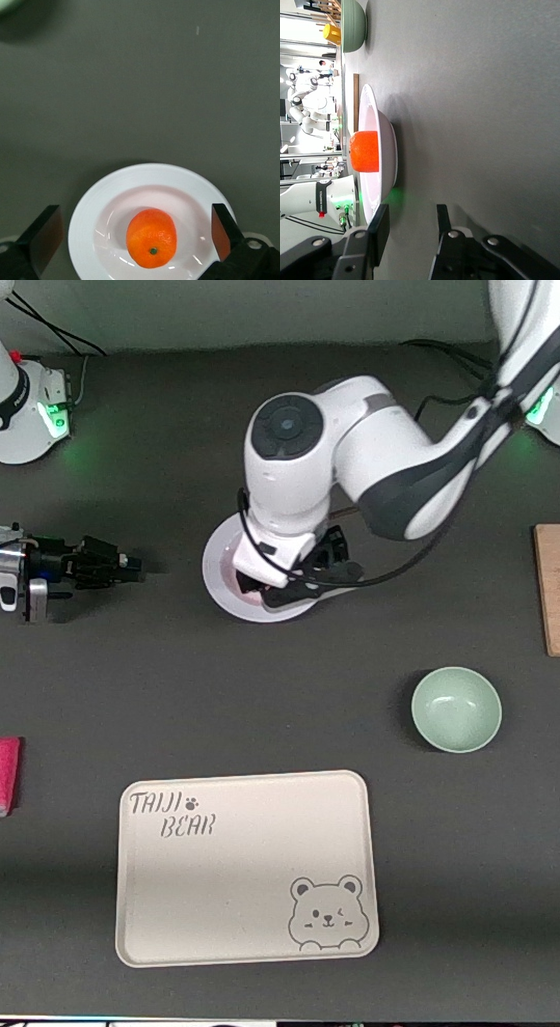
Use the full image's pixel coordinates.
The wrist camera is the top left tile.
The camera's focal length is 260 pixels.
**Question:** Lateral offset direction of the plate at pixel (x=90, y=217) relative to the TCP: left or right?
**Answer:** left

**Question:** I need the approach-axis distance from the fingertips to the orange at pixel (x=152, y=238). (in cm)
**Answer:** 13.6

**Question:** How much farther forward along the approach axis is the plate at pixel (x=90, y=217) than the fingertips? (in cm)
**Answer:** 16.1

